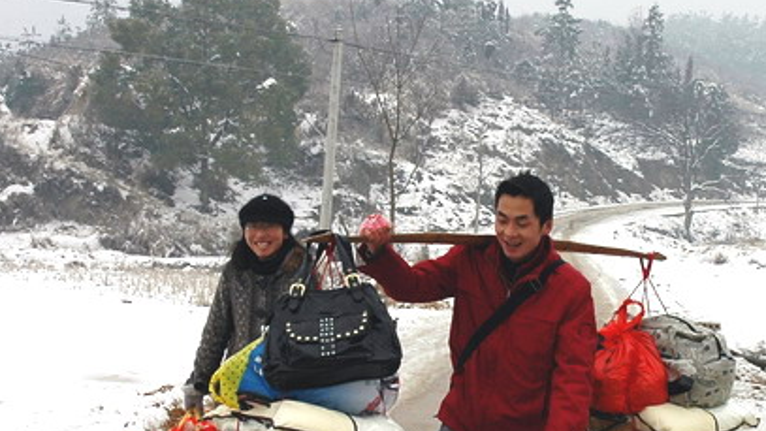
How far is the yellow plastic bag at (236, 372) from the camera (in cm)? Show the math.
Edge pixels: (262, 335), (232, 408)
Physical size: about 33.2 cm
Size in pixels = sqrt((262 - 232)^2 + (408 - 335)^2) = 79 px
Focal length: about 1130 px
Depth = focal length * physical size / size in pixels = 1130 * 33.2 / 79 = 474.9 cm
